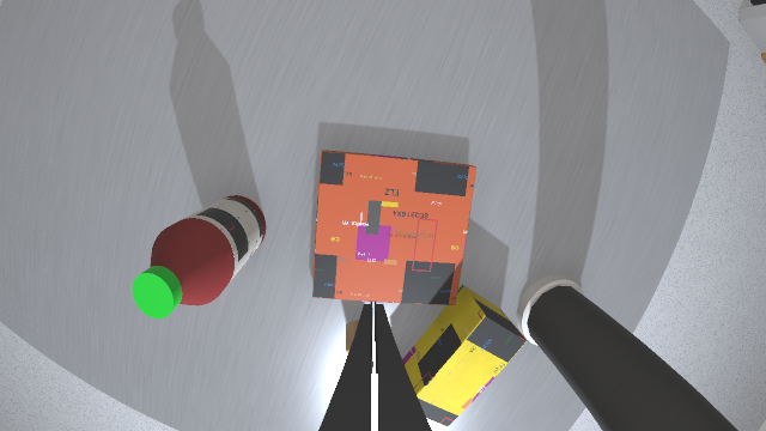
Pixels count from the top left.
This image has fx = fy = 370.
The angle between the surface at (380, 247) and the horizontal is 0°.
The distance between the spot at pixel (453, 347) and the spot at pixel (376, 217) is 14.7 centimeters.
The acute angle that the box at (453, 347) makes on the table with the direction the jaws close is 55°.
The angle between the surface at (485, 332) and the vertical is 90°.
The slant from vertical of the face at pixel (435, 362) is 1°.
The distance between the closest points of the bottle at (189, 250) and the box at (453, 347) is 20.6 centimeters.
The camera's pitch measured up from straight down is 13°.
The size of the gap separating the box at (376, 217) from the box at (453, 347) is 0.4 centimeters.
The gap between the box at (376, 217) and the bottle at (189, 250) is 5.4 centimeters.
